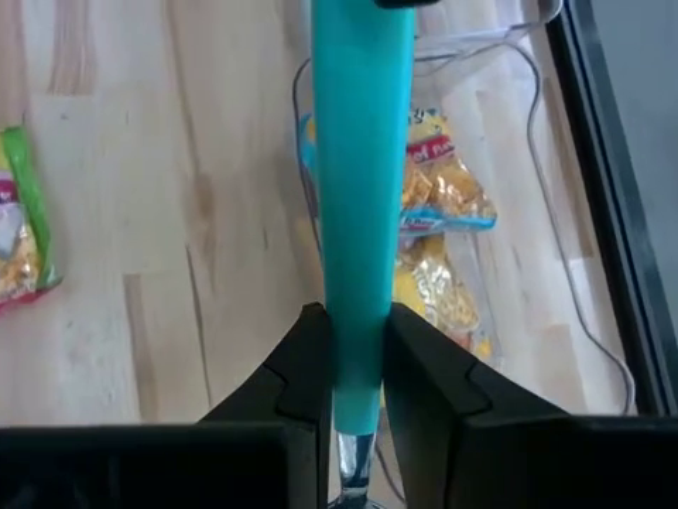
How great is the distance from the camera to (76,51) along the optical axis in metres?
0.312

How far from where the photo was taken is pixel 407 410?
3.51 inches

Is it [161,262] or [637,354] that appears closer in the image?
[161,262]

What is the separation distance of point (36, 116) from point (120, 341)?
160mm

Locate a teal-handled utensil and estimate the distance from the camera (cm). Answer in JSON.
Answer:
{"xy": [358, 127], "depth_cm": 7.6}

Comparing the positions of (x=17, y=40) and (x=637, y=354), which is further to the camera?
(x=637, y=354)

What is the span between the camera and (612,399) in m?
0.410

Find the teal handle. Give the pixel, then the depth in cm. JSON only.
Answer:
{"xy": [352, 289], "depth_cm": 9.5}

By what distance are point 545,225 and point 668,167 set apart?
1654 mm

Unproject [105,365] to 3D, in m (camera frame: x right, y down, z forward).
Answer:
(-0.150, 0.071, 0.289)

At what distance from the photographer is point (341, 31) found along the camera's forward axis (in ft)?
0.222

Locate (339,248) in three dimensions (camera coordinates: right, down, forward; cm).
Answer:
(0.0, -0.1, 9.2)

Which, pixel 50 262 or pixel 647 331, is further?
pixel 647 331

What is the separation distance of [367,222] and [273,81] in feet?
0.987

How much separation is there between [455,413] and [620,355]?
431mm

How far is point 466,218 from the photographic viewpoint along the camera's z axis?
31.2 centimetres

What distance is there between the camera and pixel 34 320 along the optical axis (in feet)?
0.917

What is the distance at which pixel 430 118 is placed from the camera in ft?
1.072

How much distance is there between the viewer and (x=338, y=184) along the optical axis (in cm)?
8.5
